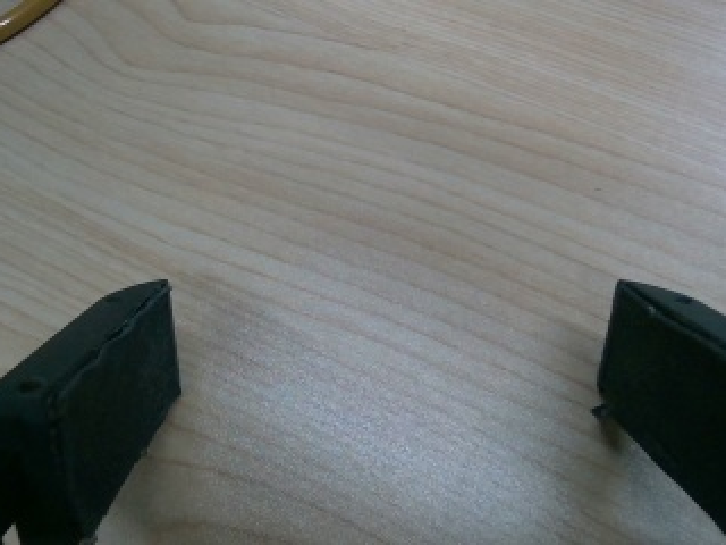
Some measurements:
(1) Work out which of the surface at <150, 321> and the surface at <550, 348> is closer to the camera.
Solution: The surface at <150, 321>.
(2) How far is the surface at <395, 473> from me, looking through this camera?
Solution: Roughly 93 millimetres.
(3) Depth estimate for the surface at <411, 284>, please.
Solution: Roughly 111 millimetres.
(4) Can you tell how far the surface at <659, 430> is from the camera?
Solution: Roughly 77 millimetres.
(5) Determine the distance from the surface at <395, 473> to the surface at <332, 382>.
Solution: Roughly 21 millimetres.
